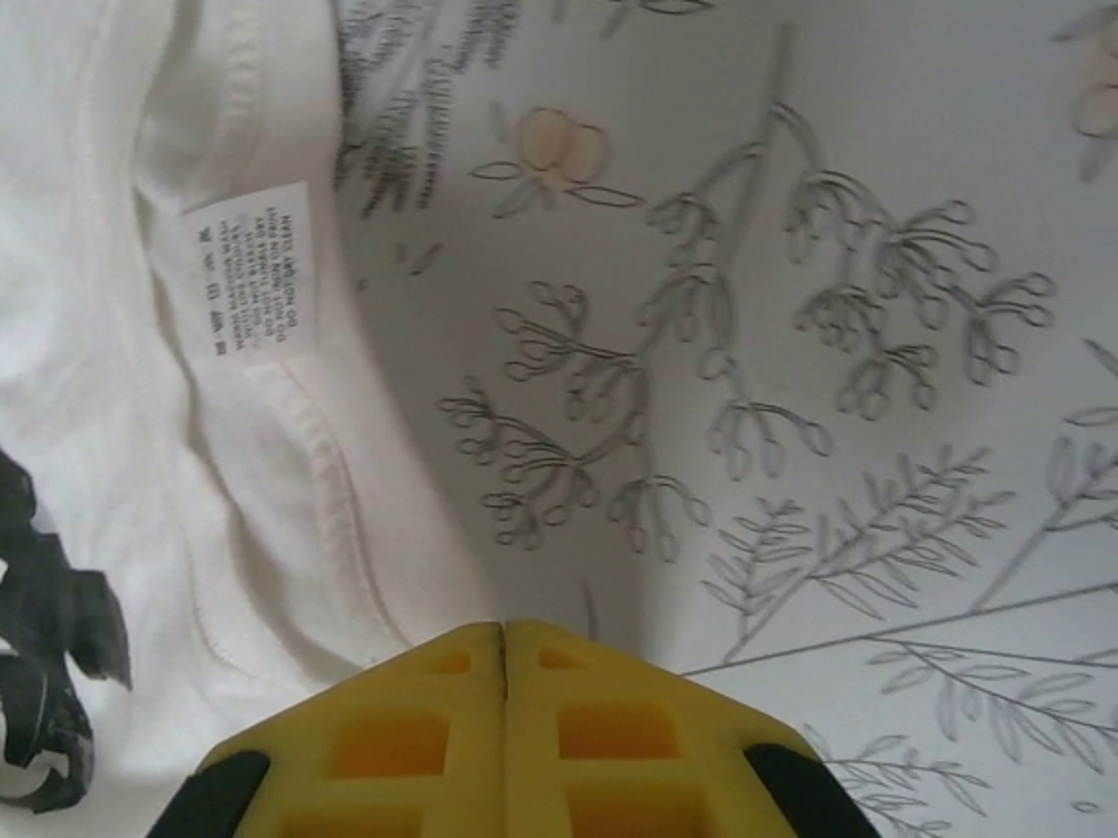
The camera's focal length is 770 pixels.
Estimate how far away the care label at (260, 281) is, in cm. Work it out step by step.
True size ≈ 3.4 cm
Edges: (245, 194), (274, 357)
Size in the image = √((274 − 245)² + (357 − 194)²) = 166 px
Depth = focal length × true size / size in the image = 770 × 3.4 / 166 = 15.8 cm
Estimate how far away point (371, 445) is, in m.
0.160
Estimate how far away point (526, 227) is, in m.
0.136
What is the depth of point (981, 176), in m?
0.101
